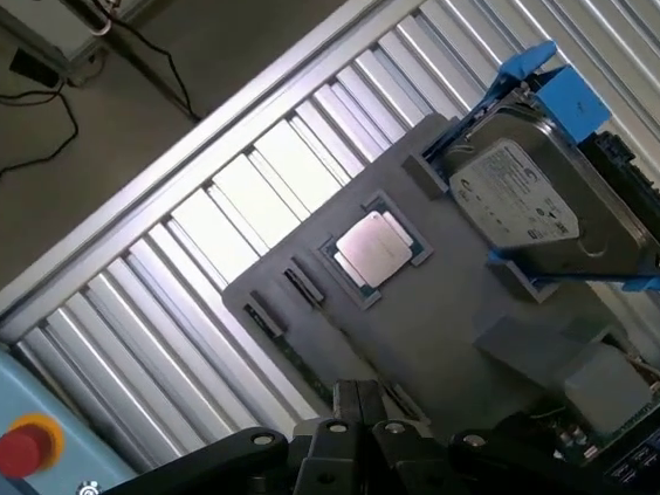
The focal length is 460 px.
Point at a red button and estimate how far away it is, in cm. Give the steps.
Pixel: (21, 452)
Opposite edges: (12, 430), (33, 471)
Apparent size = sqrt((33 - 12)^2 + (471 - 430)^2) = 46 px
Real size ≈ 2.8 cm
Distance from the camera = focal length * real size / apparent size = 460 * 2.8 / 46 = 28.0 cm
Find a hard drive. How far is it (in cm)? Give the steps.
Pixel: (523, 183)
Opposite edges: (467, 129), (627, 276)
Apparent size = sqrt((627 - 467)^2 + (276 - 129)^2) = 217 px
Real size ≈ 10.4 cm
Distance from the camera = focal length * real size / apparent size = 460 * 10.4 / 217 = 22.0 cm
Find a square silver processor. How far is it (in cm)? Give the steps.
Pixel: (375, 247)
Opposite edges: (346, 273), (401, 226)
Apparent size = sqrt((401 - 346)^2 + (273 - 226)^2) = 72 px
Real size ≈ 5.0 cm
Distance from the camera = focal length * real size / apparent size = 460 * 5.0 / 72 = 31.9 cm
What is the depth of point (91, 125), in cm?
121.1
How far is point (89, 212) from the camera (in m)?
1.201
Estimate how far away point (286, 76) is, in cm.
34.0
